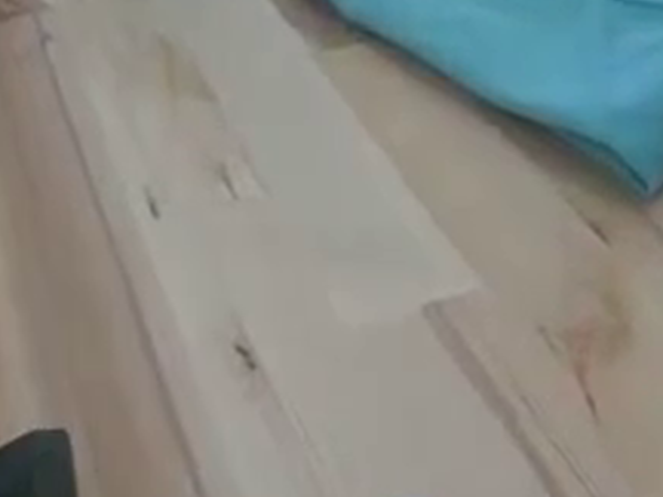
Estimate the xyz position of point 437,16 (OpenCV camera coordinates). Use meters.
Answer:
(0.041, -0.090, 0.394)

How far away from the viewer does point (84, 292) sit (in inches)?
11.79

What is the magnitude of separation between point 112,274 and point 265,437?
0.270 ft

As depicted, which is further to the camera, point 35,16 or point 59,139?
point 35,16

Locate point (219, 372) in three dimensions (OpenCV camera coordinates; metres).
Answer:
(-0.031, 0.034, 0.272)

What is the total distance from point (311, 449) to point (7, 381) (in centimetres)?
8.8

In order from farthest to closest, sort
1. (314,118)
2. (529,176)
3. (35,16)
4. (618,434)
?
(35,16) > (314,118) > (529,176) > (618,434)

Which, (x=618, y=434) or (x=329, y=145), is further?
(x=329, y=145)

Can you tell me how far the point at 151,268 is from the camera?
307mm

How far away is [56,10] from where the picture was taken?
0.441m

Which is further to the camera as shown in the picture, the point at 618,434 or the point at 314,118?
the point at 314,118

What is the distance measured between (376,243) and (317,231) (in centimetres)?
1.9

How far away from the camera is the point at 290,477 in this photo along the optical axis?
245mm

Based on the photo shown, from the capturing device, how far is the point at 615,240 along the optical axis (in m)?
0.310

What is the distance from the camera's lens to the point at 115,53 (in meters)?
0.408

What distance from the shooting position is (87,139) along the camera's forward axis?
1.188ft

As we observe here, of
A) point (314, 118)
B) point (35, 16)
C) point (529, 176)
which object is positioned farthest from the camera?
point (35, 16)

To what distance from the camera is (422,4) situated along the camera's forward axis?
15.76 inches

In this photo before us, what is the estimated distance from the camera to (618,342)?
0.908 ft

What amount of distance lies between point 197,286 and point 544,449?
0.114 meters

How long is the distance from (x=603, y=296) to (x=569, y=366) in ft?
0.102

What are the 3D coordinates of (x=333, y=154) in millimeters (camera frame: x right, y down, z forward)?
(0, -32, 350)

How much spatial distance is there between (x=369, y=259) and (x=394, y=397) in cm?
5.6
